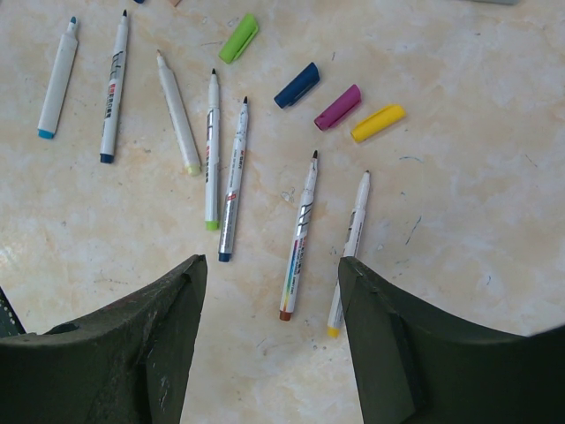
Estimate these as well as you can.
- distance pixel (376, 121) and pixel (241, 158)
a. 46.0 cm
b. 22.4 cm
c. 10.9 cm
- c
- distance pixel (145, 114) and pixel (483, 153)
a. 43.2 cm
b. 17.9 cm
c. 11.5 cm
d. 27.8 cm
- d
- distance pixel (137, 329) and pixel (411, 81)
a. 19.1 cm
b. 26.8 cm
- b
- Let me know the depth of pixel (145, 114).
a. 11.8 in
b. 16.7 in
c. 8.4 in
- a
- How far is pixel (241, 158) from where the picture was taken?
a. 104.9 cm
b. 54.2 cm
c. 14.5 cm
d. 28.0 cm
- d
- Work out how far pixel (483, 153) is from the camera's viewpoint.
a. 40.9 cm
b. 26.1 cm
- b
